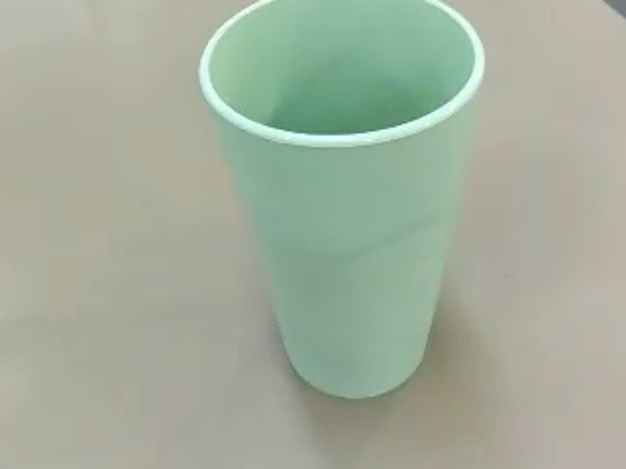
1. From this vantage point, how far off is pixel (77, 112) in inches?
18.5 in.
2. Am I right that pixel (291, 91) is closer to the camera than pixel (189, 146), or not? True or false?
True.
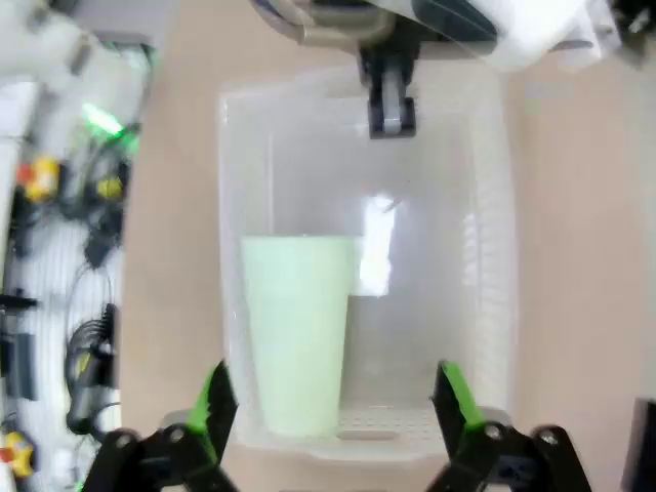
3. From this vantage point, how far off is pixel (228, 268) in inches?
11.4 in.
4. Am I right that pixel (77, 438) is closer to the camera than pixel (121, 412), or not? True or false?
False.
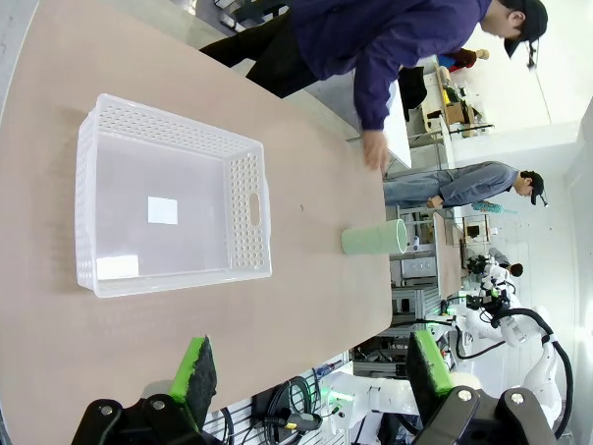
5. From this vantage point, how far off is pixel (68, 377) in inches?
12.4 in.
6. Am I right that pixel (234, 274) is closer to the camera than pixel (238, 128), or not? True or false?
True.
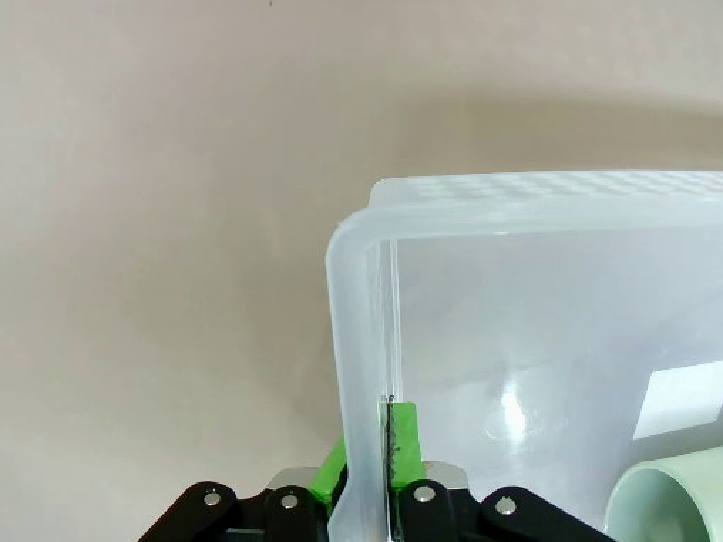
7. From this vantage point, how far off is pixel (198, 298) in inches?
8.6 in.
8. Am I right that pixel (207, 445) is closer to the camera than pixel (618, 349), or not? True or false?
False.
